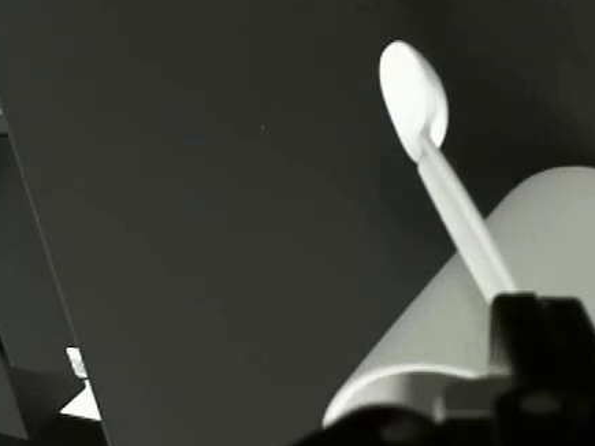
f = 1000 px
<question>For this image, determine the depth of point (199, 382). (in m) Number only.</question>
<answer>0.498</answer>
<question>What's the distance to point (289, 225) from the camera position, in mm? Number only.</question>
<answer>418</answer>
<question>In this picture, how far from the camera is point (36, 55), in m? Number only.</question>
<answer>0.441</answer>
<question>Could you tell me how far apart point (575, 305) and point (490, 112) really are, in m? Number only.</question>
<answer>0.197</answer>
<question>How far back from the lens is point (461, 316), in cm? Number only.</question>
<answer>26.0</answer>
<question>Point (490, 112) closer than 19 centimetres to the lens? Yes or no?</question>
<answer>no</answer>
